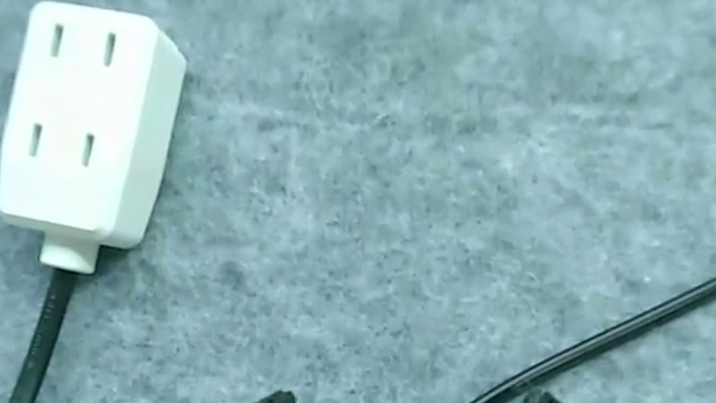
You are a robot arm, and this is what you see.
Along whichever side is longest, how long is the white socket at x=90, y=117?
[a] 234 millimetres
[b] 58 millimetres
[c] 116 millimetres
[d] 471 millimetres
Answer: [b]
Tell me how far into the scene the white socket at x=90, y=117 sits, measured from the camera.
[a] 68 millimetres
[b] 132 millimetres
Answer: [b]
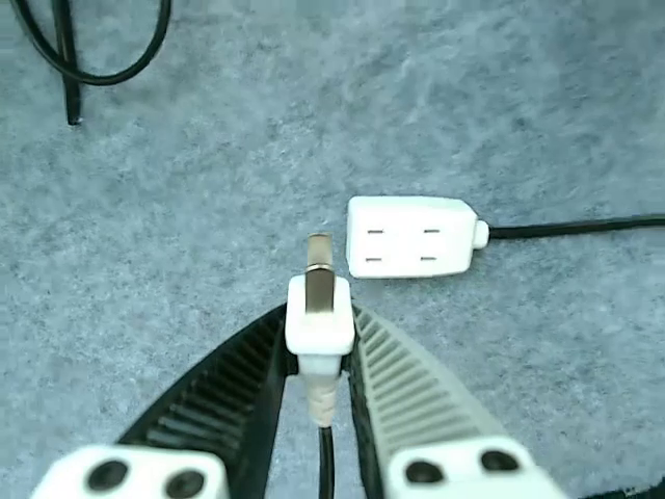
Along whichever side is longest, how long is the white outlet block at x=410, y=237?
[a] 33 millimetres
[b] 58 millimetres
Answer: [b]
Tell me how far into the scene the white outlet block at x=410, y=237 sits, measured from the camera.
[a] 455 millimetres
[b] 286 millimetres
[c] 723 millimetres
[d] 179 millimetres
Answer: [d]
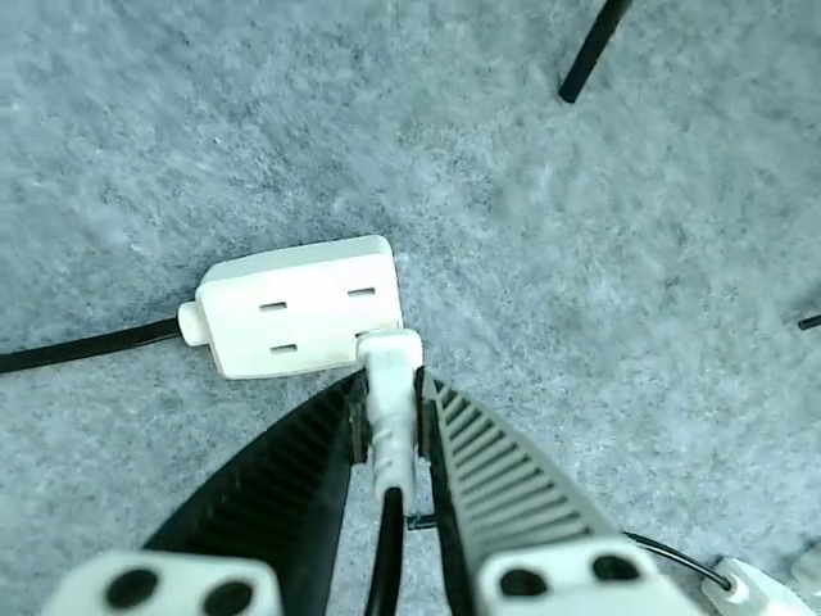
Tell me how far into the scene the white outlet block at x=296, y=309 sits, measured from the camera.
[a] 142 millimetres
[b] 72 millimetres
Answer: [a]
